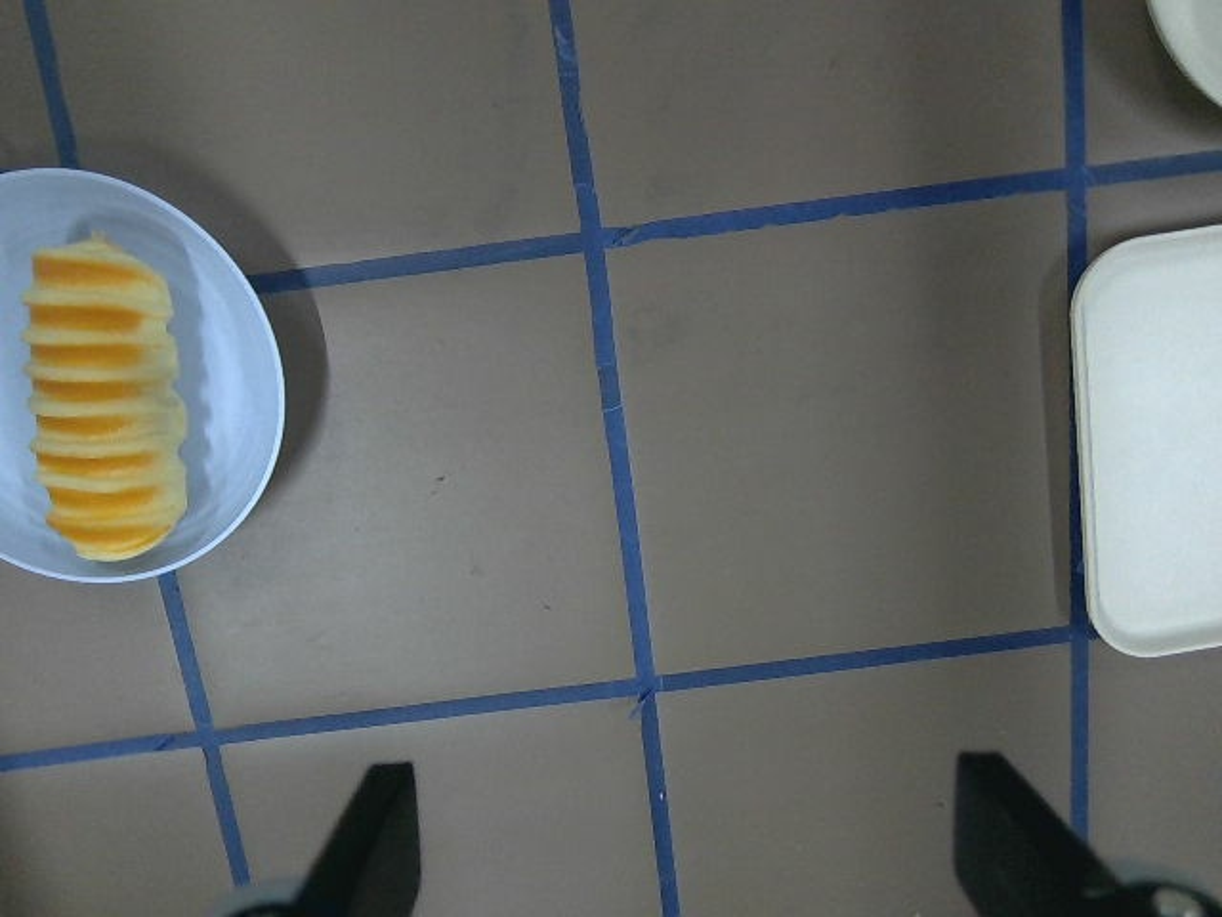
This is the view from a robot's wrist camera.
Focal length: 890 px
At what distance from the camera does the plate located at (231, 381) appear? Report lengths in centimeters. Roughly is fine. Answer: 45 cm
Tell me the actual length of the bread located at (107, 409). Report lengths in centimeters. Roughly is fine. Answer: 15 cm
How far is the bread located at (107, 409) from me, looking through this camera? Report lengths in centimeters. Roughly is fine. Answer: 41 cm
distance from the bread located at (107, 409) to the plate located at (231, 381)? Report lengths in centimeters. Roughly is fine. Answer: 6 cm
